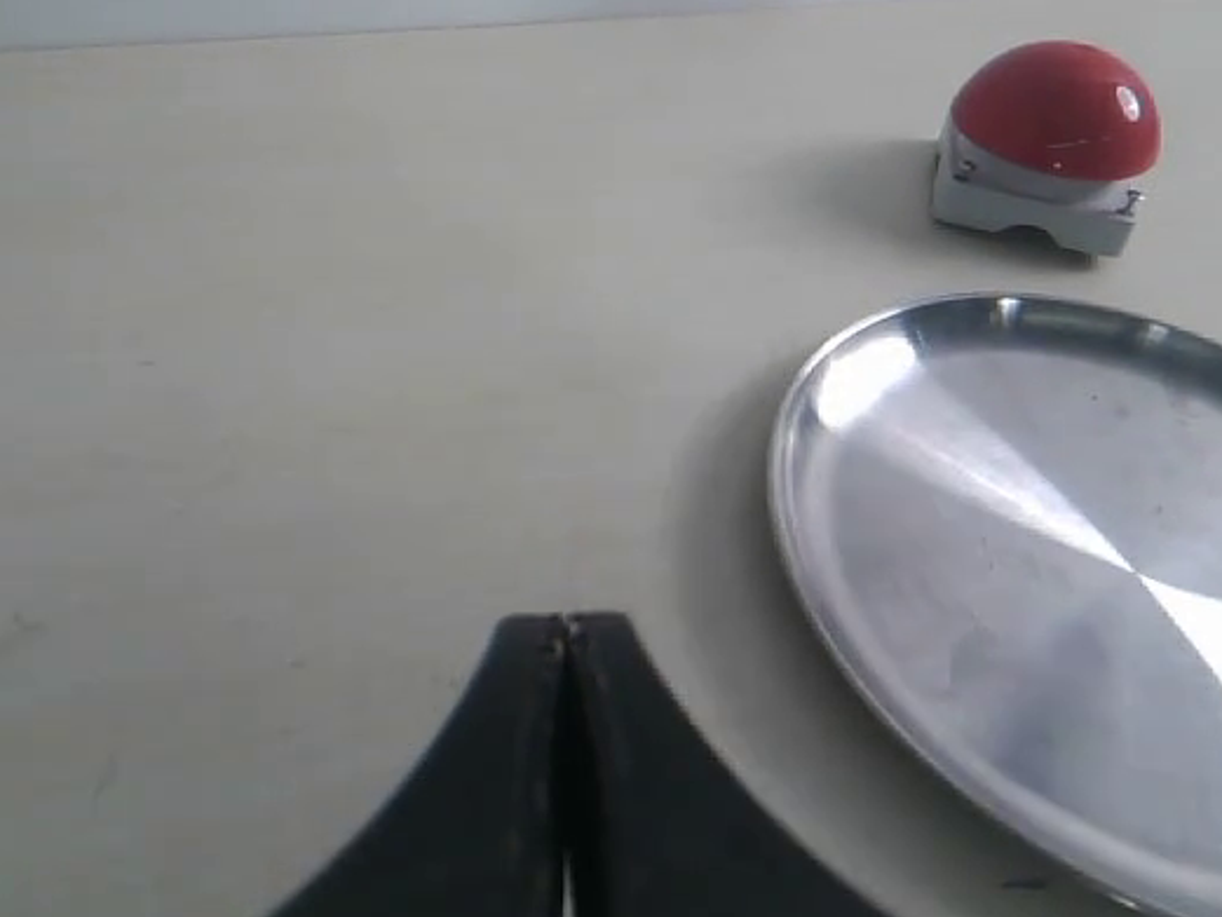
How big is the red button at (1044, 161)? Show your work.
Actual size ≈ 8.7 cm
Endpoints: (1030, 229), (1071, 41)
Apparent size = √((1071 - 1030)² + (229 - 41)²) = 192 px
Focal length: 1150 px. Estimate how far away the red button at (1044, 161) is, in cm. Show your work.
Distance = focal length · actual size / apparent size = 1150 · 8.7 / 192 = 52.1 cm
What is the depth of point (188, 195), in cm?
48.6
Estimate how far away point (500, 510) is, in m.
0.381
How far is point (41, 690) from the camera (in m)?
0.315
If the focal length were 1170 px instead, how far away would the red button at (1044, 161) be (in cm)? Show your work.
Distance = focal length · actual size / apparent size = 1170 · 8.7 / 192 = 53.0 cm
